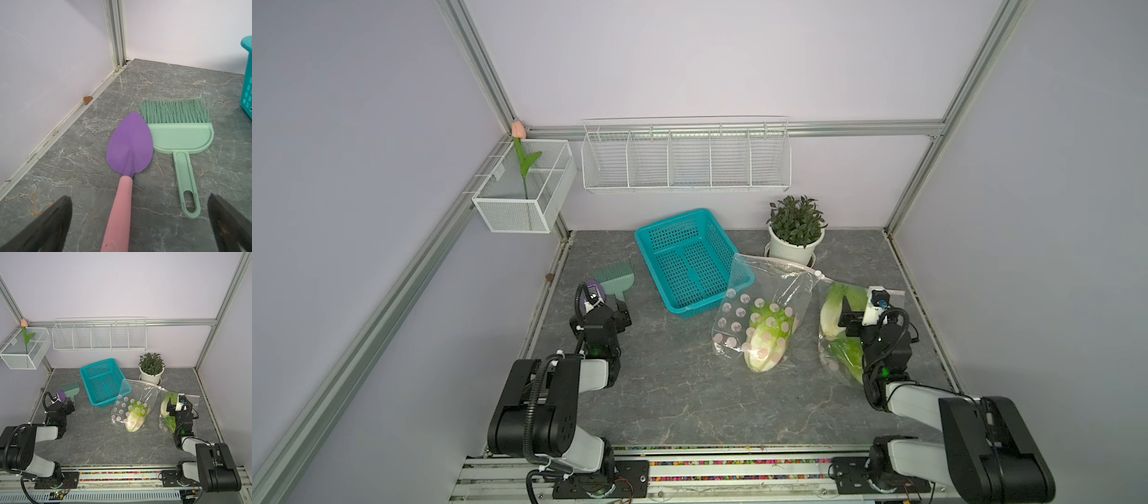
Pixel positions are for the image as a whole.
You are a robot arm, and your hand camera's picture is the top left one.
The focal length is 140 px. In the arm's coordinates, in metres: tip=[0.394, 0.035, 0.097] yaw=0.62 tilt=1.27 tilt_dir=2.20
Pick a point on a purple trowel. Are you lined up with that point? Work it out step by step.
Purple trowel: at (130, 143)
Going straight down, the gripper lands at: (139, 233)
Gap right in the image: about -0.012 m
Gap up in the image: about 0.108 m
Image right, in the arm's axes = (cos(yaw), sin(yaw)) = (cos(0.62), sin(0.62)) = (0.814, 0.581)
Image up, in the arm's axes = (-sin(yaw), cos(yaw)) = (-0.581, 0.814)
Move = gap right * image right + gap up * image up = -0.012 * (0.814, 0.581) + 0.108 * (-0.581, 0.814) = (-0.073, 0.081) m
Goal = tip + move = (0.394, 0.035) + (-0.073, 0.081) = (0.321, 0.116) m
Length of the move = sqrt((-0.073)^2 + 0.081^2) = 0.109 m
Lined up (within 0.02 m)? 0.109 >= 0.02, so no
